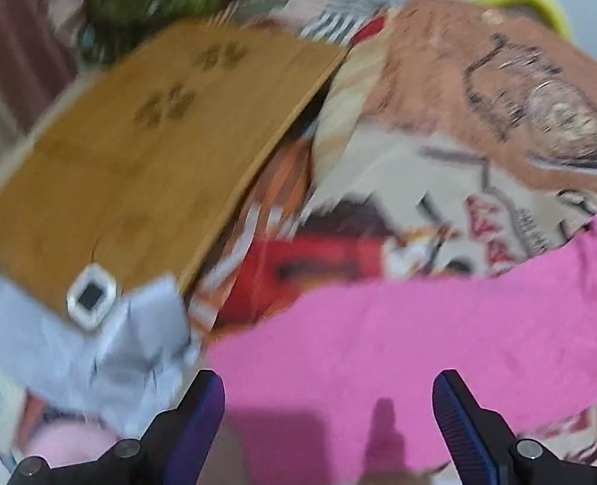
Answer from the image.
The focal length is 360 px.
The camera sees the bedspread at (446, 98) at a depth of 358 millimeters.
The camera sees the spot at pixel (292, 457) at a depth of 146 millimeters.
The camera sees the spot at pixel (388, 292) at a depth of 193 millimeters.
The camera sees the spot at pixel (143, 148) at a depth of 363 millimeters.
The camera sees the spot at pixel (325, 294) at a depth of 192 millimeters.
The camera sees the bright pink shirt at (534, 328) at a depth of 175 millimeters.
